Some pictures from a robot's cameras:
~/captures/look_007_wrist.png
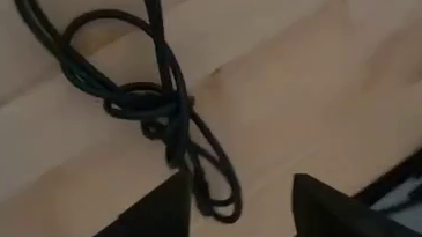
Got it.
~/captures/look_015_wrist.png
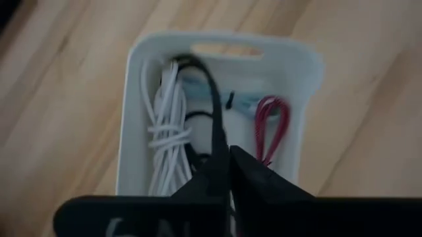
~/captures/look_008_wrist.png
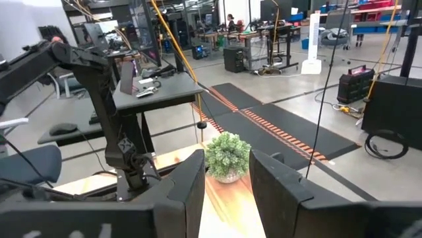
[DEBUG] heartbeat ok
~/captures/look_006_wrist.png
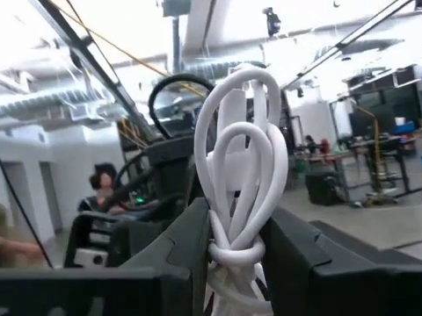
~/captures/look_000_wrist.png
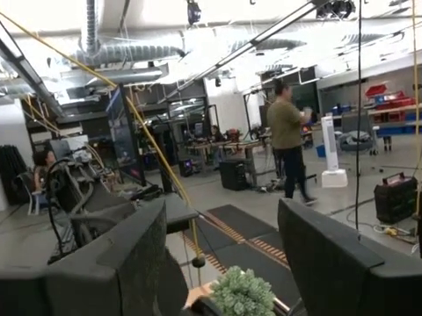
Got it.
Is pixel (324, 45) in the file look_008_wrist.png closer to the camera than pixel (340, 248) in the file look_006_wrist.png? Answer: No.
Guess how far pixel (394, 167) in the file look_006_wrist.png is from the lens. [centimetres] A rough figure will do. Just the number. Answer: 465
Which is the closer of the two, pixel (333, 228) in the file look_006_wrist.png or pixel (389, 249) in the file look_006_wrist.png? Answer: pixel (389, 249) in the file look_006_wrist.png
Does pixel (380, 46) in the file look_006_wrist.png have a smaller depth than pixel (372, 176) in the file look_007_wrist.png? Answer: No.
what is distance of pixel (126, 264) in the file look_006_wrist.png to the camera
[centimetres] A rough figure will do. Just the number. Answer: 6
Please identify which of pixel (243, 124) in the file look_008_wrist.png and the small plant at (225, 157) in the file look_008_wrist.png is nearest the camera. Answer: small plant at (225, 157) in the file look_008_wrist.png
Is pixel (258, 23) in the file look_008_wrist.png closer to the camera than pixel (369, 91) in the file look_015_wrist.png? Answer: No.
